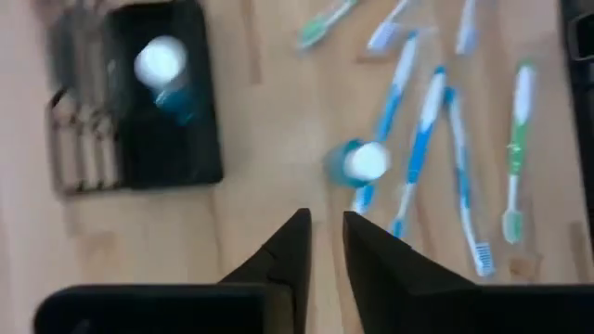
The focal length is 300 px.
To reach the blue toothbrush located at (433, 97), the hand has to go right.
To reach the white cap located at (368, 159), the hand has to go right.
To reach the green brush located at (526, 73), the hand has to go right.
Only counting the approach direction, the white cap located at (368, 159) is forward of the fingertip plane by 8.5 cm.
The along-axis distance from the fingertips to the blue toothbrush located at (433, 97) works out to 19.8 cm.
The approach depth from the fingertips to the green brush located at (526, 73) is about 21.8 cm.
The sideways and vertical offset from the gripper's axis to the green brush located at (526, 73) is 21.7 cm right and 4.4 cm up.
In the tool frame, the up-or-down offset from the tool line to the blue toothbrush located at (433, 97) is 2.2 cm up.
